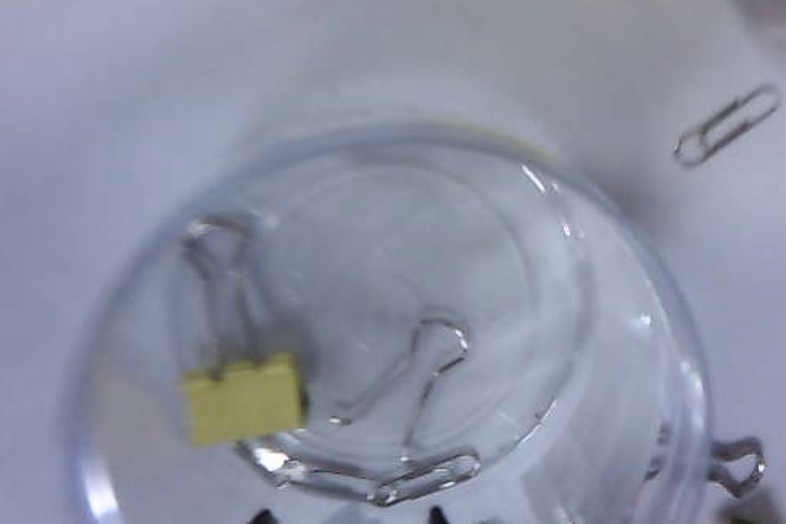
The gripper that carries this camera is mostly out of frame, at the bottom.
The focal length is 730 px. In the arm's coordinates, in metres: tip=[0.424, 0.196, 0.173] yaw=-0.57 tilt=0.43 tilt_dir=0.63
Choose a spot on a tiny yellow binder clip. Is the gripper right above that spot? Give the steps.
Tiny yellow binder clip: at (240, 397)
Where the gripper would land: (340, 338)
Offset right in the picture ≈ -0.022 m
Offset up in the picture ≈ -0.009 m
Picture right, in the arm's axes = (cos(yaw), sin(yaw)) = (cos(-0.57), sin(-0.57)) = (0.842, -0.540)
Picture up, in the arm's axes = (-sin(yaw), cos(yaw)) = (0.540, 0.842)
Move = offset right × picture right + offset up × picture up = -0.022 × (0.842, -0.540) + (-0.009) × (0.540, 0.842) = (-0.023, 0.004) m
New position = tip + move = (0.424, 0.196) + (-0.023, 0.004) = (0.401, 0.200) m
Distance to move = √((-0.023)² + 0.004²) = 0.023 m
Lined up (within 0.02 m)? 0.023 ≥ 0.02, so no
